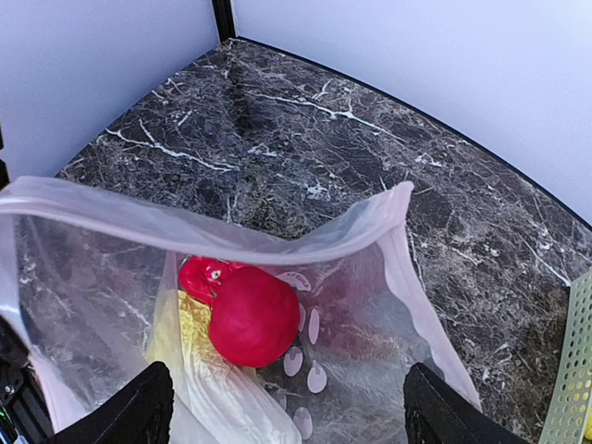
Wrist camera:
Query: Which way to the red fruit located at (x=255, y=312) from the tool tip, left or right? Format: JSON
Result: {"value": "left"}
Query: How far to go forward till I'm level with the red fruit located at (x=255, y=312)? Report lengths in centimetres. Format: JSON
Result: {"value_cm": 11.9}
